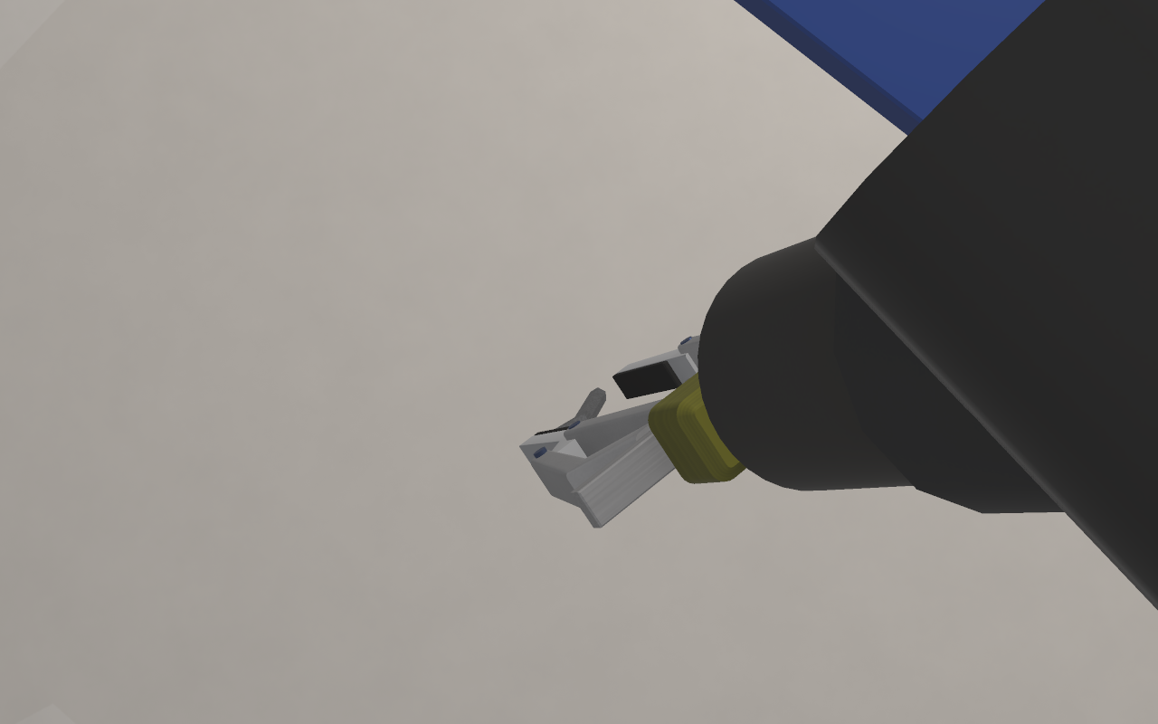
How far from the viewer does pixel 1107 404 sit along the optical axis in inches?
7.82

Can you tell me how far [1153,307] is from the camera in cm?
18.9

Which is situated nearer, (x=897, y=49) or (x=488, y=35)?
(x=897, y=49)

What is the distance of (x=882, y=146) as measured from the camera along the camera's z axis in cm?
145.0

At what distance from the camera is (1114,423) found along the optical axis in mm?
199

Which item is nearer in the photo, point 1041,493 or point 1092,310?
point 1092,310

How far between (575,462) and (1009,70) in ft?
0.726

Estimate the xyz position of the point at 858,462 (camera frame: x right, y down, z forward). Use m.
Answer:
(0.063, 0.023, 0.303)

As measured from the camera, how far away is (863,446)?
29.5 centimetres

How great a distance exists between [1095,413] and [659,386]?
282mm

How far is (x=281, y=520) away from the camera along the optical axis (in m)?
1.387

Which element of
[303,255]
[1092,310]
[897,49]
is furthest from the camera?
[303,255]

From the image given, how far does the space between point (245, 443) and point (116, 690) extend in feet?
0.913

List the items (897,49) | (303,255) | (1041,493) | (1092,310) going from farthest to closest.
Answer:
(303,255), (897,49), (1041,493), (1092,310)

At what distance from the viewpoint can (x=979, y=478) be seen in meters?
0.259

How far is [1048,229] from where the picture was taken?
0.632 feet

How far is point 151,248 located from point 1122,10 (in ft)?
4.456

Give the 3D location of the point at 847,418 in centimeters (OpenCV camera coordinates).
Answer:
(5.8, 1.2, 29.2)

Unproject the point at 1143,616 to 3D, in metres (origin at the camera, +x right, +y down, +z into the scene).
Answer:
(0.576, 0.260, 1.372)

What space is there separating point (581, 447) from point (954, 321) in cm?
23.3

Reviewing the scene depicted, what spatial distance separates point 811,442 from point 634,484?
6.8 centimetres

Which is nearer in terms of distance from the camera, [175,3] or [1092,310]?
[1092,310]

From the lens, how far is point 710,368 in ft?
1.113
